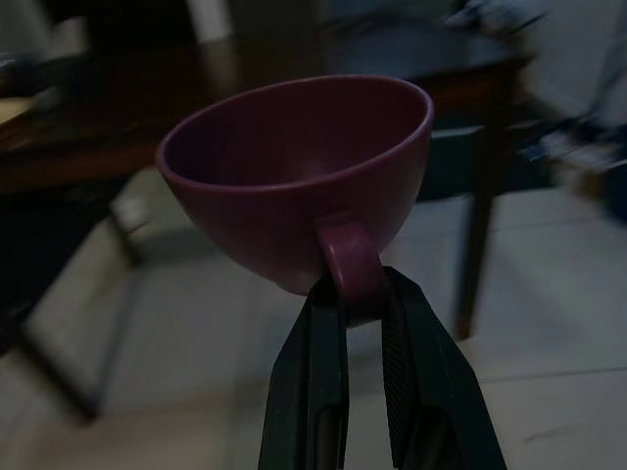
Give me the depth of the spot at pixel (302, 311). 87 mm, roughly.
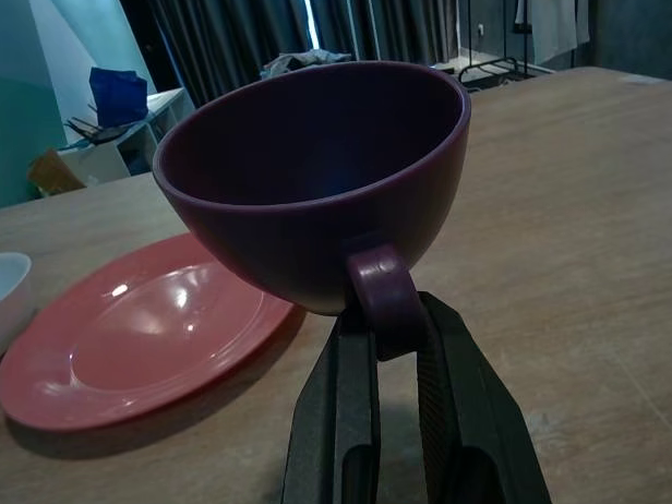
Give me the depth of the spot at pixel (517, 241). 285 mm, roughly.
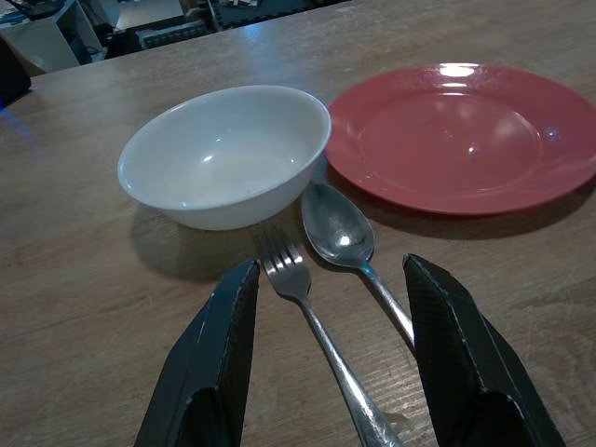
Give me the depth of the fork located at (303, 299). 218 mm, roughly.
